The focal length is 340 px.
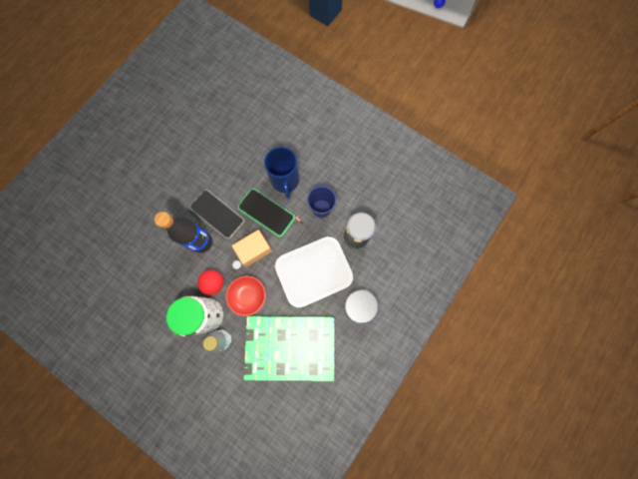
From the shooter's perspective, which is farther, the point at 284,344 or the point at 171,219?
the point at 284,344

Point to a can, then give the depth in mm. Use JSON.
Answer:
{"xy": [359, 231], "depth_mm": 790}

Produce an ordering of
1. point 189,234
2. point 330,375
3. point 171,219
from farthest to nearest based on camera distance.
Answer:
point 330,375 > point 189,234 > point 171,219

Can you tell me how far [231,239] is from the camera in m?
0.912

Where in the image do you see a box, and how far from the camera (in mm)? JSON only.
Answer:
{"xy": [251, 248], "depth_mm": 856}

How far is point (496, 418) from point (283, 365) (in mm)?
1292

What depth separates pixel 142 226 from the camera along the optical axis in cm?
92.0

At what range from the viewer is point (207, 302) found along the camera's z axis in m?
0.782

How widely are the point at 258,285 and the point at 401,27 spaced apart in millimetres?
1891

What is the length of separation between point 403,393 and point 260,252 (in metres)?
1.151

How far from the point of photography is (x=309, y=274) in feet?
2.914

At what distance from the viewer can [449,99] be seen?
191.8 cm

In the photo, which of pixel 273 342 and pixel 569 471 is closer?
pixel 273 342

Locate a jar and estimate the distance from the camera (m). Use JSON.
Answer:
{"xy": [194, 315], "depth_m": 0.725}

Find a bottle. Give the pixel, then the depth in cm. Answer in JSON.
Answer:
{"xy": [184, 233], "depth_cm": 75.2}

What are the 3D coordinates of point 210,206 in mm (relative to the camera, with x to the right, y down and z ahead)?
(-291, -90, 922)

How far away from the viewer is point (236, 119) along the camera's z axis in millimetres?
984

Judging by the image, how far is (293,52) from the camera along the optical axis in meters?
1.985

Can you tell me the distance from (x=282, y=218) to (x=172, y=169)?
0.341 meters

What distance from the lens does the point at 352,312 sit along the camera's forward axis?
32.95 inches

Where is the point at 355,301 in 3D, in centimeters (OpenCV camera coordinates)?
(8.9, 15.3, 84.2)
